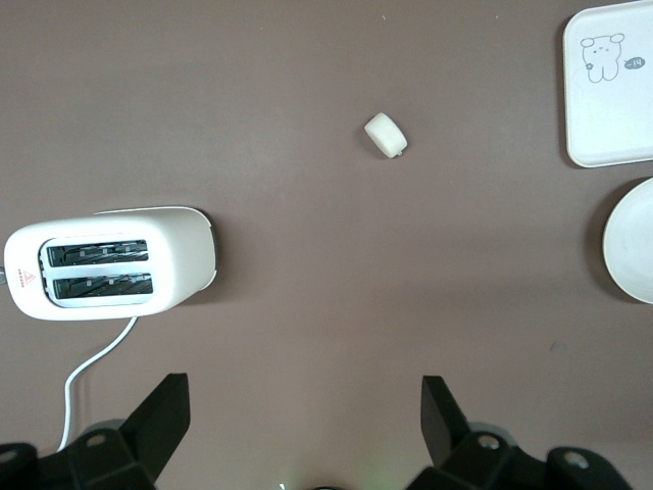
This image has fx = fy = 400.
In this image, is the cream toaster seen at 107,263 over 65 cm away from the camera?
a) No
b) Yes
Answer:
a) No
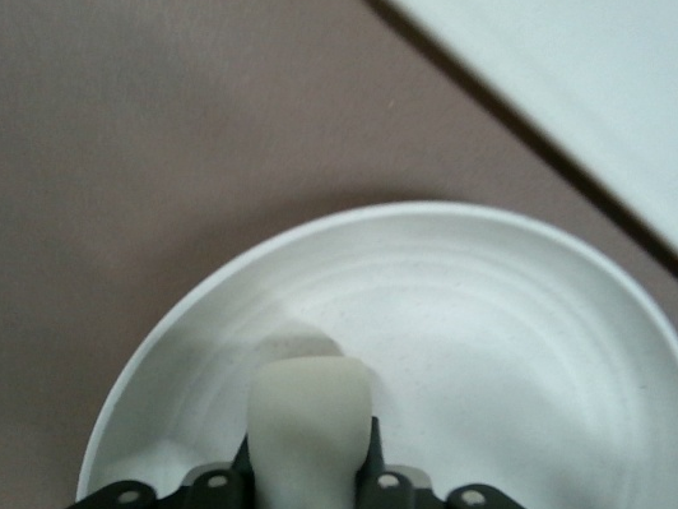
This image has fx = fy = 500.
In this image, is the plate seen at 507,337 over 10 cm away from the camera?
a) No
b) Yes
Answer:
b) Yes
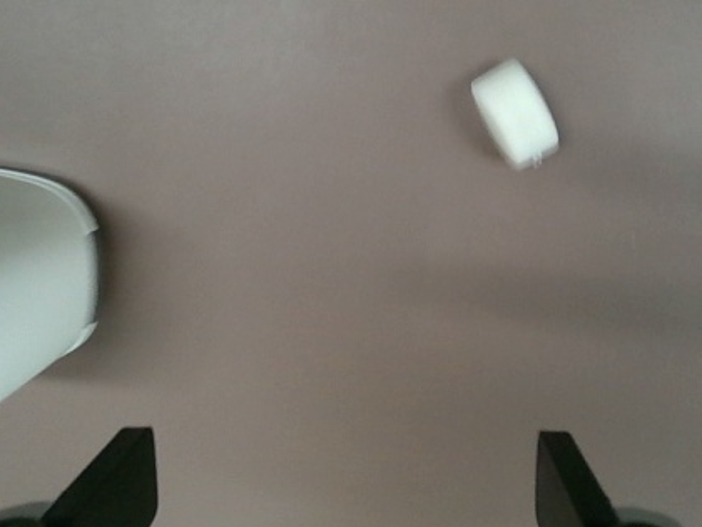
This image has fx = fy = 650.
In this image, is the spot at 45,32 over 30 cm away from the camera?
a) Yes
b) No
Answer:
a) Yes
